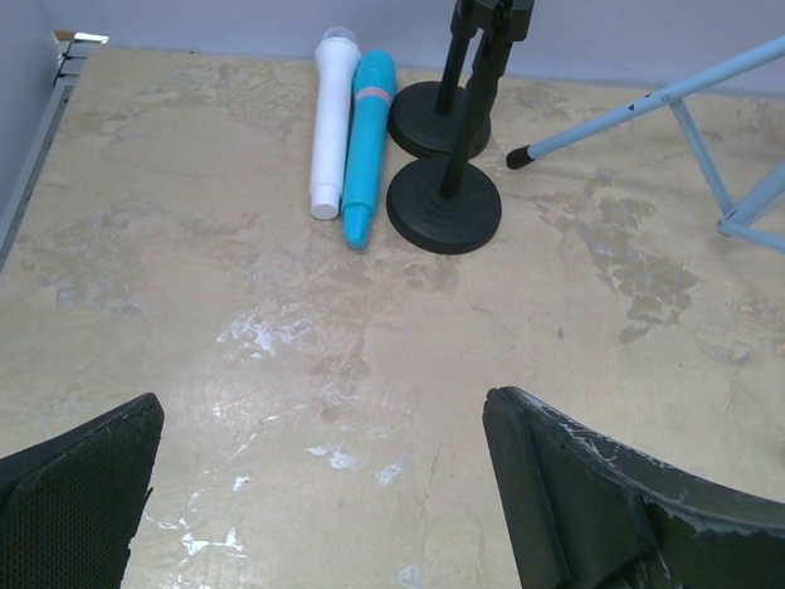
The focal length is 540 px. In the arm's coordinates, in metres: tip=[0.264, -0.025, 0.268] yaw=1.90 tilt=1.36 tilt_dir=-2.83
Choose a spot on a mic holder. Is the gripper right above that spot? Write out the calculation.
Mic holder: at (443, 195)
Going straight down, the gripper lands at: (319, 534)
Error right in the picture ≈ 0.103 m
Error up in the picture ≈ 0.288 m
Picture right, in the arm's axes = (cos(yaw), sin(yaw)) = (cos(1.90), sin(1.90)) = (-0.323, 0.946)
Picture up, in the arm's axes = (-sin(yaw), cos(yaw)) = (-0.946, -0.323)
Move = error right × picture right + error up × picture up = 0.103 × (-0.323, 0.946) + 0.288 × (-0.946, -0.323) = (-0.306, 0.004) m
Target = tip + move = (0.264, -0.025) + (-0.306, 0.004) = (-0.042, -0.021) m
Length of the move = √((-0.306)² + 0.004²) = 0.306 m
Lined up (within 0.02 m)? 0.306 ≥ 0.02, so no
